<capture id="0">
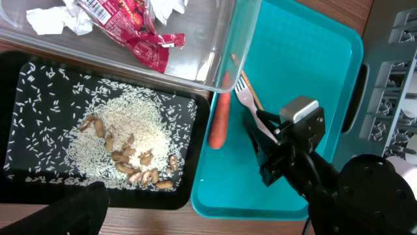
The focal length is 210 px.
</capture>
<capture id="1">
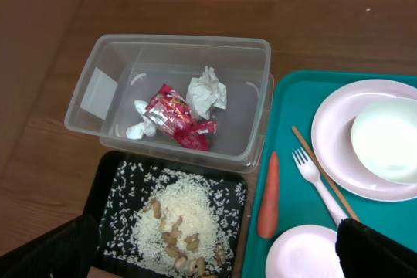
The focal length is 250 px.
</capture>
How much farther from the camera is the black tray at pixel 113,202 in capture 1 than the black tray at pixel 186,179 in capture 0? 8.9 centimeters
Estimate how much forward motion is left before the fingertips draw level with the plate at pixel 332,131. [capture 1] 29.0 centimeters
